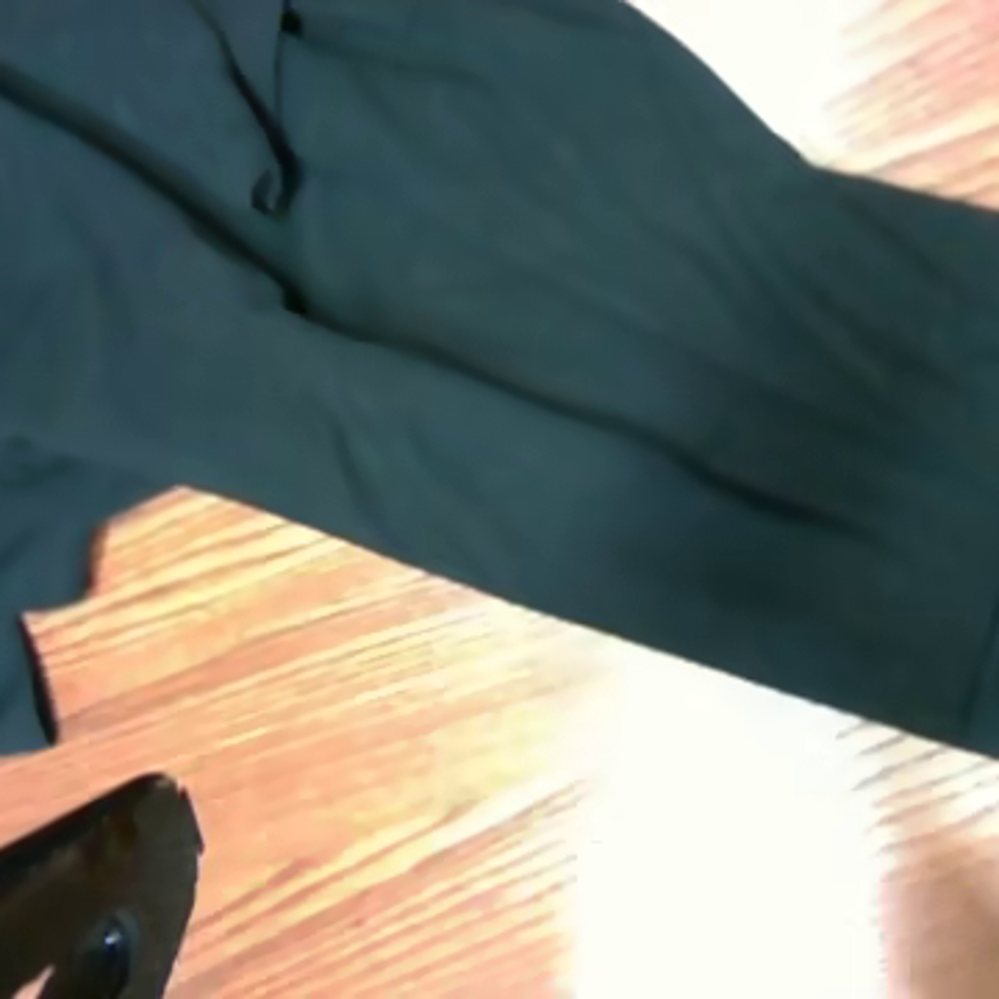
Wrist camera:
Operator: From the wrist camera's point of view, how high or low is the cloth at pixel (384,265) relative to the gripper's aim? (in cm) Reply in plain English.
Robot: In the gripper frame, the cloth's up/down displacement from the approach line is 1.5 cm up.
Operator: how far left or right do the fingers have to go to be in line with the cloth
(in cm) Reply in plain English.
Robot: Seen from the wrist camera, the cloth is offset from the fingertips by 8.1 cm to the left.
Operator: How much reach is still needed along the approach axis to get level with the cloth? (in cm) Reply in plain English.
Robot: To be level with the cloth, the gripper must still advance 24.5 cm.
